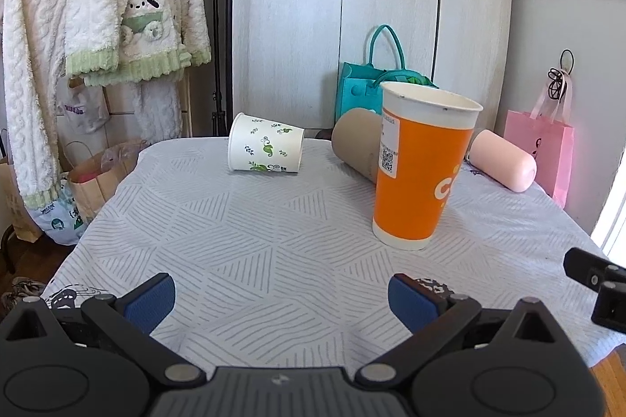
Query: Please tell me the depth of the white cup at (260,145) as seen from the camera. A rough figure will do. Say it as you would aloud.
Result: thirty-seven centimetres
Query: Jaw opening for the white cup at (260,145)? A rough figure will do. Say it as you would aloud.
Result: eight centimetres
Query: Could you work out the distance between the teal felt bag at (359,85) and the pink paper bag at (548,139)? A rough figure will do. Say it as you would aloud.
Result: sixty-three centimetres
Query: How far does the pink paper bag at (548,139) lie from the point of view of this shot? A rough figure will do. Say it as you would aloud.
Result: seventy-seven centimetres
